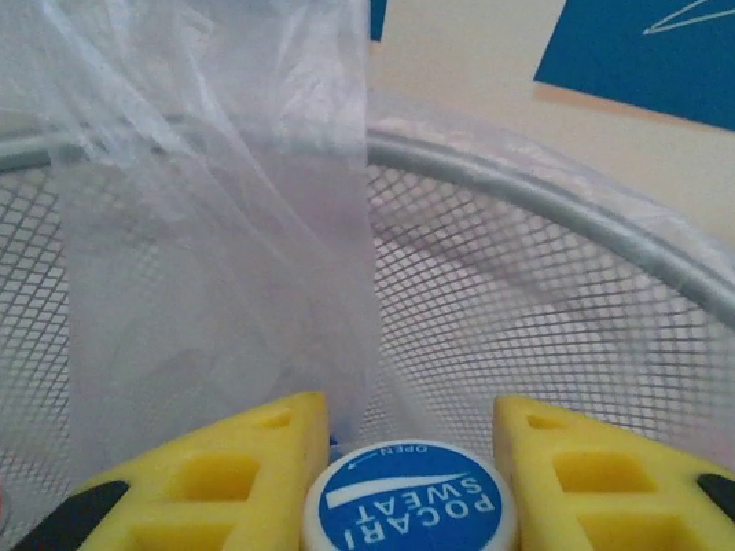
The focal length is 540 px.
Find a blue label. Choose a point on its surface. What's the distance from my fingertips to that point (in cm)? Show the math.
Where the fingertips would meet: at (412, 421), depth ≈ 9.4 cm
Blue label: at (419, 496), depth ≈ 7.2 cm
Ahead = object depth − fingertip depth = 7.2 − 9.4 = -2.2 cm
Right of the fingertips ≈ 0.1 cm
Down from the fingertips ≈ 0.2 cm
Straight-line distance = √(ahead² + right² + down²) = √((-2.2)² + 0.1² + 0.2²) = 2.2 cm
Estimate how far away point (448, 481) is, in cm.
7.4
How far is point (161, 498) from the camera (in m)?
0.062
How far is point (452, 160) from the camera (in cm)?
12.1
